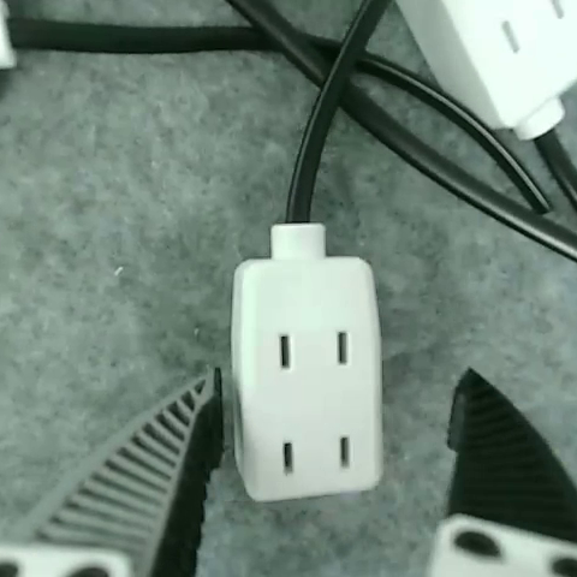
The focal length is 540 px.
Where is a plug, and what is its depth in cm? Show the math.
Location: (304, 311)
Opposite edges: (303, 225), (309, 495)
Apparent size = √((309 − 303)² + (495 − 225)²) = 270 px
Actual size ≈ 5.6 cm
Depth = focal length × actual size / apparent size = 540 × 5.6 / 270 = 11.2 cm
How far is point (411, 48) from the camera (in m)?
0.129
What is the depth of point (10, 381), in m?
0.117
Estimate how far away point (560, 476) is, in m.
0.089
